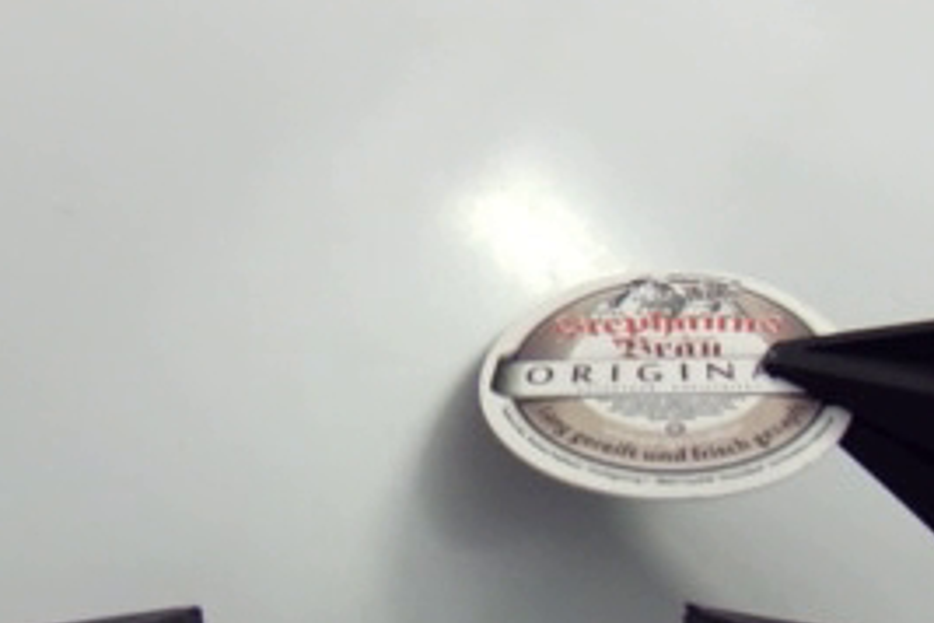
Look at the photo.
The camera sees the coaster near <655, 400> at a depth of 0.19 m.
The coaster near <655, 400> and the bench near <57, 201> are 0.18 m apart.
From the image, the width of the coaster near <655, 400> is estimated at 0.08 m.
